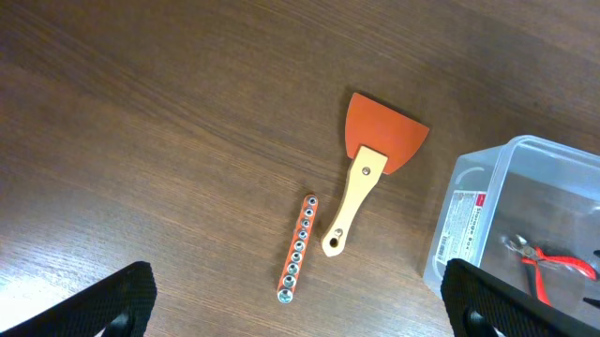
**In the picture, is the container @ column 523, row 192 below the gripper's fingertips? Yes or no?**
no

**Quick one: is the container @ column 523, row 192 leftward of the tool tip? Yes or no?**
no

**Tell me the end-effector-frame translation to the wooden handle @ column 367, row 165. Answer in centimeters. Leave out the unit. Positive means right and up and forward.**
7.6, -7.6, 24.2

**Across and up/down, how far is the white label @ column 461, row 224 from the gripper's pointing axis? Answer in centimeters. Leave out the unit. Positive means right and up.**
16.3, -11.3

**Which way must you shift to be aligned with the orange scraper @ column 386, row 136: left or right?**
right

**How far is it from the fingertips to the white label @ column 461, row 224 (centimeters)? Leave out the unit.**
26.9

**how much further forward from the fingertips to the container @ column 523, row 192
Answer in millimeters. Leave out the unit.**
251

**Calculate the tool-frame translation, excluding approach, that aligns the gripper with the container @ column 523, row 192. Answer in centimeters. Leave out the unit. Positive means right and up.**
27.4, -11.7

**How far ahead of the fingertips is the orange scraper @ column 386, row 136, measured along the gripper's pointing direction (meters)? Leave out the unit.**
0.260

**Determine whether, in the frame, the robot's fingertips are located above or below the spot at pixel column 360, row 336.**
above

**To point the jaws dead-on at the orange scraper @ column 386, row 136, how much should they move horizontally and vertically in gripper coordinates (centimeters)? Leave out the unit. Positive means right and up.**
9.8, -4.8

